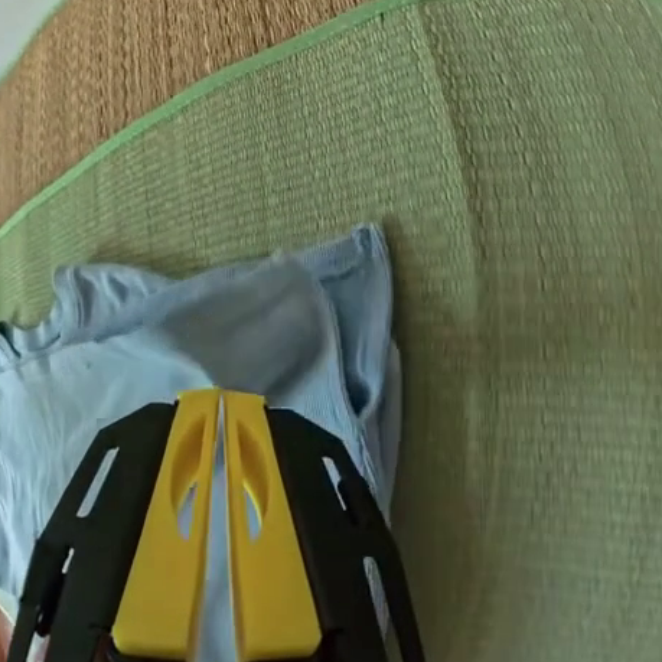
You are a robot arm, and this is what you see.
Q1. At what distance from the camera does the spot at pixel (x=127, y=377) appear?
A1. About 31.8 centimeters.

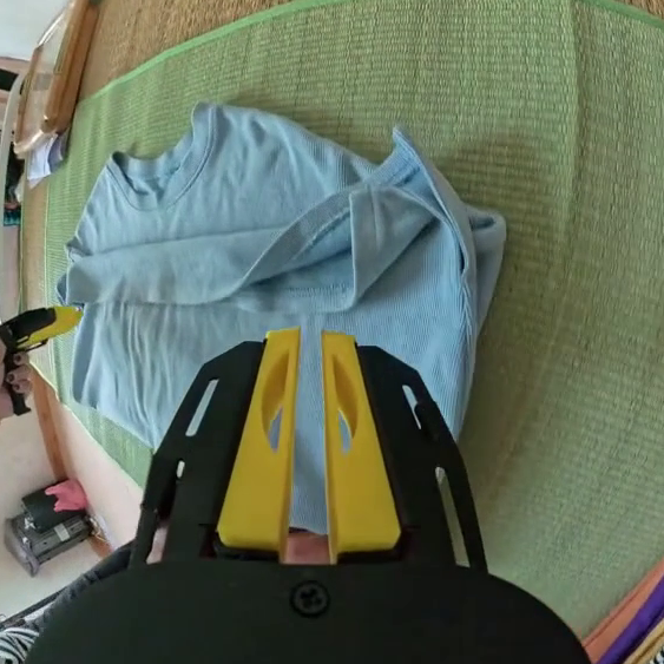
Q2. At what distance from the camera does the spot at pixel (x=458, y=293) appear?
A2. About 22.0 centimeters.

